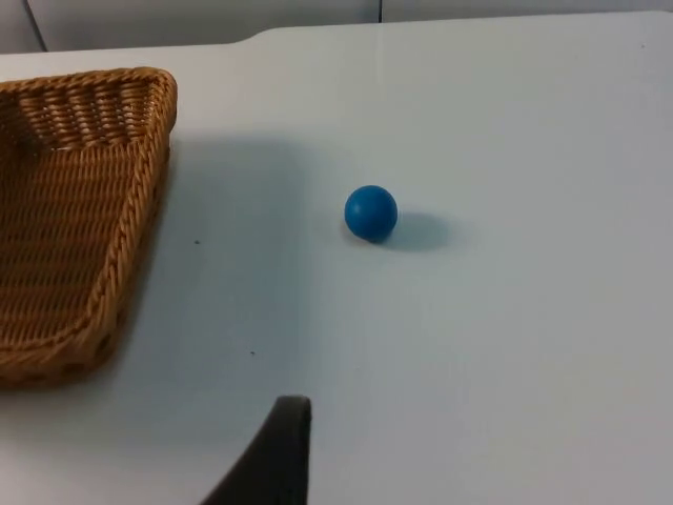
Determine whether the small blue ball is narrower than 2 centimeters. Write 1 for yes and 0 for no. 0
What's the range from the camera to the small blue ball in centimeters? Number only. 48.9
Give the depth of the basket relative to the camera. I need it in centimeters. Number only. 54.0
